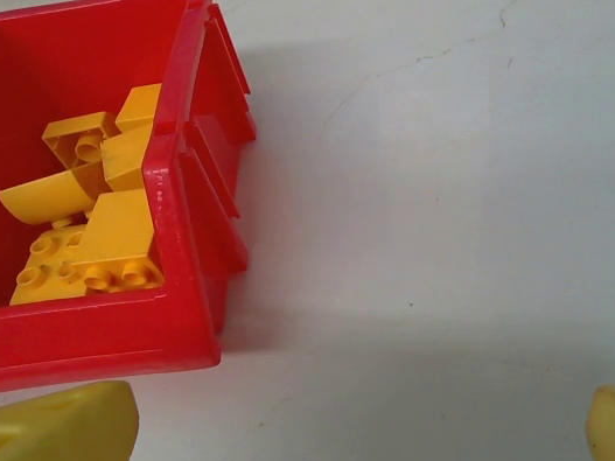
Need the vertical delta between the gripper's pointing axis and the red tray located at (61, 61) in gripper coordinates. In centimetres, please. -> 5.0 up
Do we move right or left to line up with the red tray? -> left
